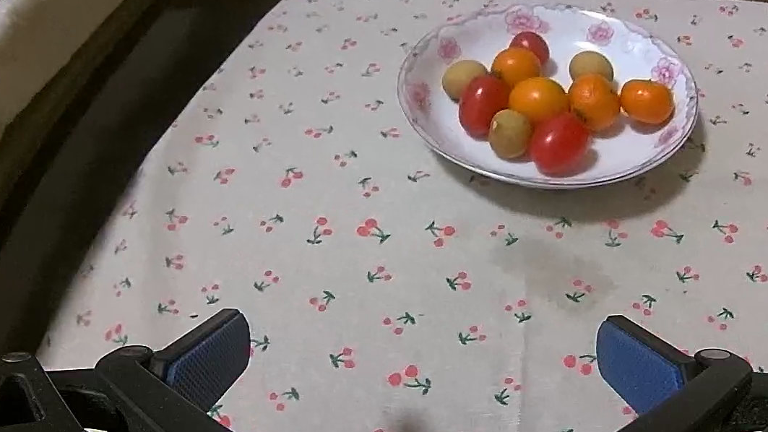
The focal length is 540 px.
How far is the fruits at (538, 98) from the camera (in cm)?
31.8
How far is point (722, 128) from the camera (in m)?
0.318
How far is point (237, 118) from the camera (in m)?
0.368
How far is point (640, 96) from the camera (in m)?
0.292
